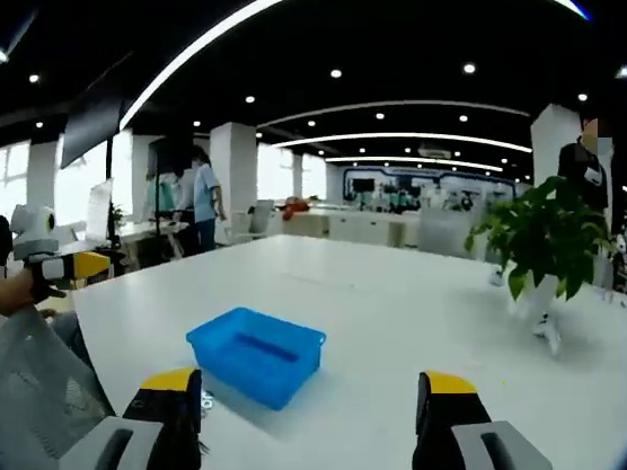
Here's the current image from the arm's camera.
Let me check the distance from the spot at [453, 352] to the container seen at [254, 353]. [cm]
33.3 centimetres
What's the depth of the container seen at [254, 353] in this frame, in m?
0.315 metres
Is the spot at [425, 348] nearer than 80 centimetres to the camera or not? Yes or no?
yes
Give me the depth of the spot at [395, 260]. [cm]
87.7 centimetres
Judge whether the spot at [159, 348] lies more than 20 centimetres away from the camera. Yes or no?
yes
